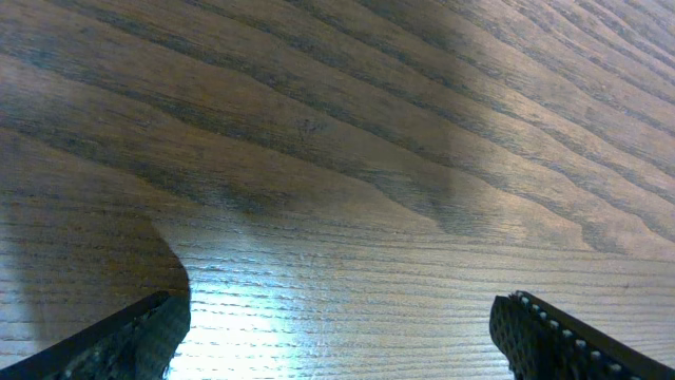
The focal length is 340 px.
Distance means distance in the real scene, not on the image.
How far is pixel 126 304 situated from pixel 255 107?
6.5 cm

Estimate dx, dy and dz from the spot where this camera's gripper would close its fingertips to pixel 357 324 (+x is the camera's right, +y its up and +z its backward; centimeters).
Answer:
(0.7, -1.4, -2.6)

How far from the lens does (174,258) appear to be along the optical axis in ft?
0.311

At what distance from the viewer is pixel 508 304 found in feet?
0.301

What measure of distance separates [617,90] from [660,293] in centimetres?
12.7

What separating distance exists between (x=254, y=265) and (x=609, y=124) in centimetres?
15.7

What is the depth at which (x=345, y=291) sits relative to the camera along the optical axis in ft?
0.383

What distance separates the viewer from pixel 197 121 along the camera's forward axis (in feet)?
0.294

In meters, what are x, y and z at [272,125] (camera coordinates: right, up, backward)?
(-0.019, 0.019, -0.097)

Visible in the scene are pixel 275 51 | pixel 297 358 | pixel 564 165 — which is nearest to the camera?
pixel 275 51

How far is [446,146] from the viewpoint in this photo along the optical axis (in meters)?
0.119

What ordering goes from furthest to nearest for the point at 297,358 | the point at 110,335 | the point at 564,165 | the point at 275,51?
the point at 564,165, the point at 297,358, the point at 275,51, the point at 110,335

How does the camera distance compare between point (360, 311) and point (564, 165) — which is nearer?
point (360, 311)

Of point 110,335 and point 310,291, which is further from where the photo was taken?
point 310,291

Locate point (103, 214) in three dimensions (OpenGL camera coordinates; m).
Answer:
(-0.060, -0.006, -0.086)

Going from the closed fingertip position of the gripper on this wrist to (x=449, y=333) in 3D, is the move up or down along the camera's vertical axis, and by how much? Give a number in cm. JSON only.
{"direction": "down", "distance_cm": 2.4}

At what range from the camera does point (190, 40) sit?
85 mm

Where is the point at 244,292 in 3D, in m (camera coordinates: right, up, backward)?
(-0.029, -0.031, -0.104)

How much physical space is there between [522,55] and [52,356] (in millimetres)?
152

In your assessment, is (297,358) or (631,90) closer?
(297,358)

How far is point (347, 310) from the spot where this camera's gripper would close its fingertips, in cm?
2.5

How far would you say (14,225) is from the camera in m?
0.080

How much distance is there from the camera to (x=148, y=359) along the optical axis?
8.2cm

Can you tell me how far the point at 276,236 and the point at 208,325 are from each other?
0.033 meters

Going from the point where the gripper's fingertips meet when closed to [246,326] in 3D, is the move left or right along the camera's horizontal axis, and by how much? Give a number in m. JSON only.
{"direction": "left", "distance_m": 0.028}

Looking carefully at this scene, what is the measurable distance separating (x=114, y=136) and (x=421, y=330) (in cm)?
12.1

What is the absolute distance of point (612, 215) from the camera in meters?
0.160
